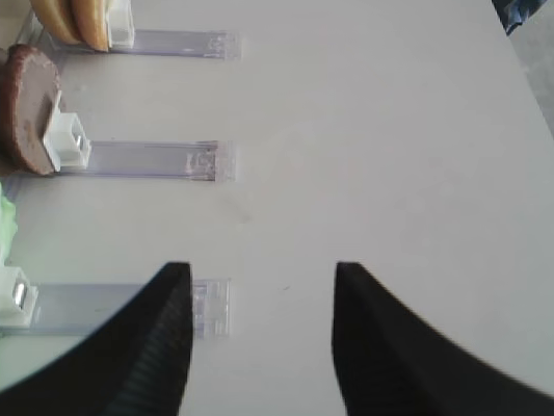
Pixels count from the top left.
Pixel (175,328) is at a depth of 0.102 m.
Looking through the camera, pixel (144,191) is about 0.387 m away.
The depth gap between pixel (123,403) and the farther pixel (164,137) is 0.354 m.
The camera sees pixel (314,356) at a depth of 0.324 m.
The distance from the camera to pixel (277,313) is 0.338 m.
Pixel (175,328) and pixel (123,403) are 0.035 m apart.
